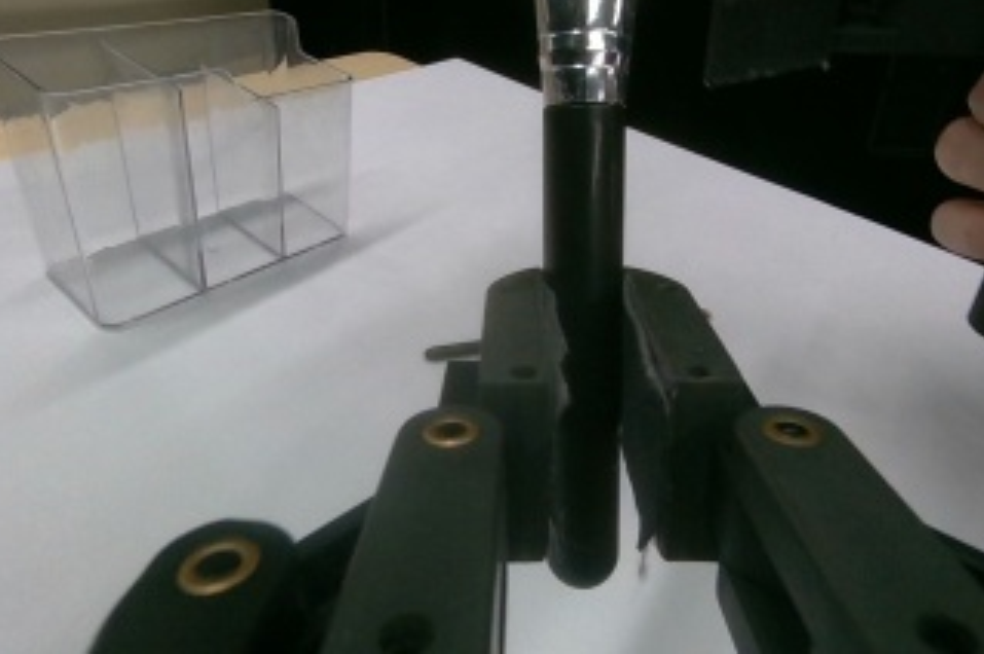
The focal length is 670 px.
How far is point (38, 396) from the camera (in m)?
0.238
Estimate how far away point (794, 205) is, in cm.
47.9
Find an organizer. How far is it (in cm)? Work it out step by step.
Pixel: (174, 121)
Endpoints: (25, 191), (348, 89)
Size in pixels = √((348 − 25)² + (191 − 89)²) = 339 px
Actual size ≈ 13.4 cm
Depth = focal length × actual size / size in pixels = 670 × 13.4 / 339 = 26.5 cm
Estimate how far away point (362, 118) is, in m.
0.479
